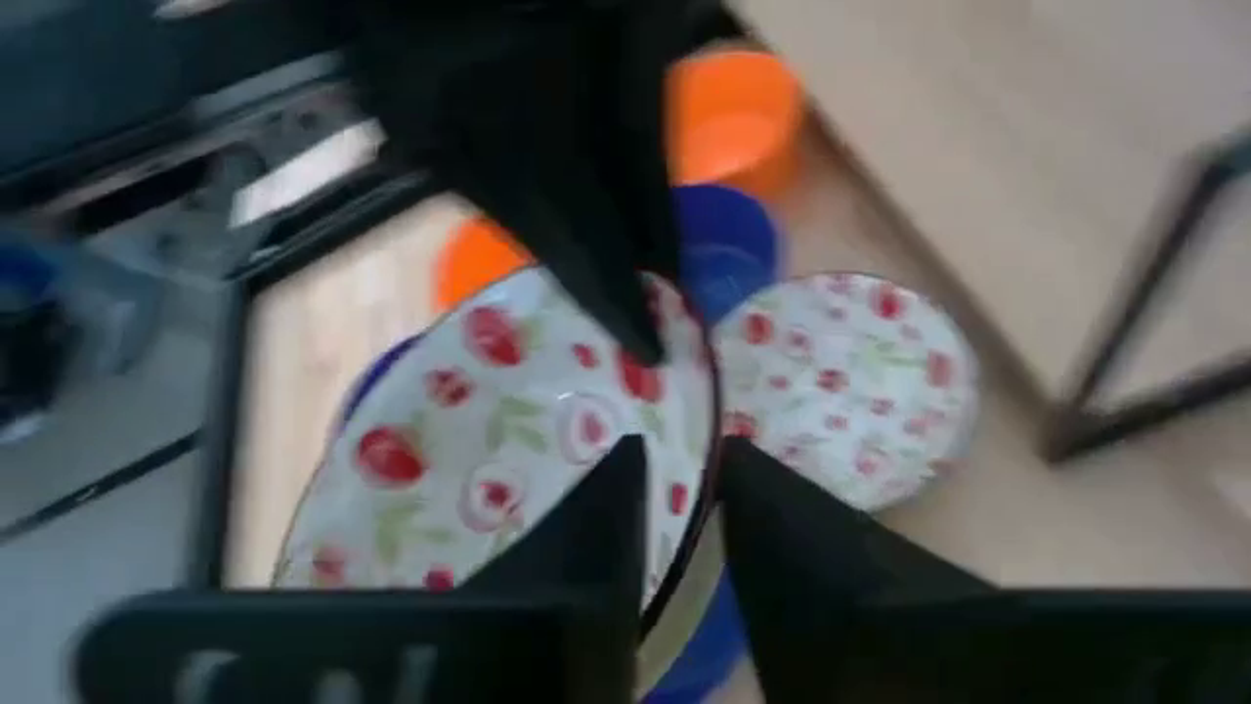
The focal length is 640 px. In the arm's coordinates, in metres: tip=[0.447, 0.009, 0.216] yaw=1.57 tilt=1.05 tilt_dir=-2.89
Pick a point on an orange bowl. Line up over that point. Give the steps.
Orange bowl: pixel (735, 96)
Going straight down, the gripper lands at: (843, 666)
Error right in the image ≈ 0.002 m
Error up in the image ≈ 0.359 m
Image right, in the arm's axes = (cos(yaw), sin(yaw)) = (cos(1.57), sin(1.57)) = (0.001, 1.000)
Image up, in the arm's axes = (-sin(yaw), cos(yaw)) = (-1.000, 0.001)
Move = error right * image right + error up * image up = 0.002 * (0.001, 1.000) + 0.359 * (-1.000, 0.001) = (-0.359, 0.002) m
New position = tip + move = (0.447, 0.009) + (-0.359, 0.002) = (0.088, 0.011) m
Length of the move = sqrt((-0.359)^2 + 0.002^2) = 0.359 m
Lined up to begin with (within 0.02 m)? 0.359 >= 0.02, so no
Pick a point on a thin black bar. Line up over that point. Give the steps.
Thin black bar: pixel (1083, 429)
Going straight down, the gripper lands at: (843, 666)
Error right in the image ≈ 0.107 m
Error up in the image ≈ 0.073 m
Image right, in the arm's axes = (cos(yaw), sin(yaw)) = (cos(1.57), sin(1.57)) = (0.001, 1.000)
Image up, in the arm's axes = (-sin(yaw), cos(yaw)) = (-1.000, 0.001)
Move = error right * image right + error up * image up = 0.107 * (0.001, 1.000) + 0.073 * (-1.000, 0.001) = (-0.073, 0.107) m
New position = tip + move = (0.447, 0.009) + (-0.073, 0.107) = (0.374, 0.116) m
Length of the move = sqrt((-0.073)^2 + 0.107^2) = 0.130 m
Lined up to begin with (within 0.02 m)? 0.130 >= 0.02, so no
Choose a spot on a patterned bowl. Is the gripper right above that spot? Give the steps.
Patterned bowl: pixel (849, 362)
Going straight down, the gripper lands at: (843, 666)
Error right in the image ≈ 0.029 m
Error up in the image ≈ 0.137 m
Image right, in the arm's axes = (cos(yaw), sin(yaw)) = (cos(1.57), sin(1.57)) = (0.001, 1.000)
Image up, in the arm's axes = (-sin(yaw), cos(yaw)) = (-1.000, 0.001)
Move = error right * image right + error up * image up = 0.029 * (0.001, 1.000) + 0.137 * (-1.000, 0.001) = (-0.137, 0.029) m
New position = tip + move = (0.447, 0.009) + (-0.137, 0.029) = (0.310, 0.038) m
Length of the move = sqrt((-0.137)^2 + 0.029^2) = 0.140 m
Lined up (within 0.02 m)? 0.140 >= 0.02, so no
